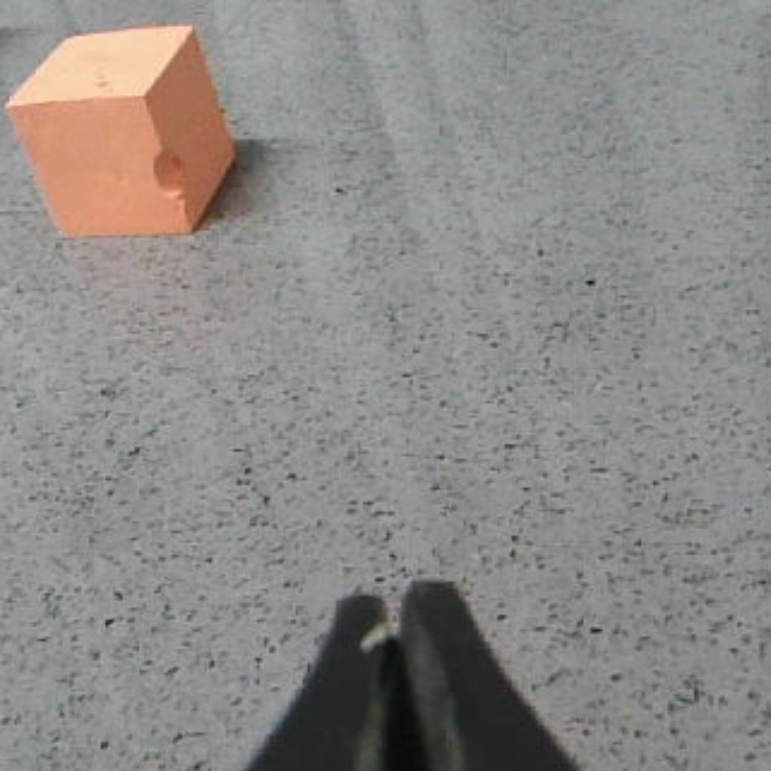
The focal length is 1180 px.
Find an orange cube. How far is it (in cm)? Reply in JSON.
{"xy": [121, 121], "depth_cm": 45.0}
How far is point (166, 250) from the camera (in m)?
0.470
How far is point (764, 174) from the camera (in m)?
0.434
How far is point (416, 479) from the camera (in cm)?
34.5
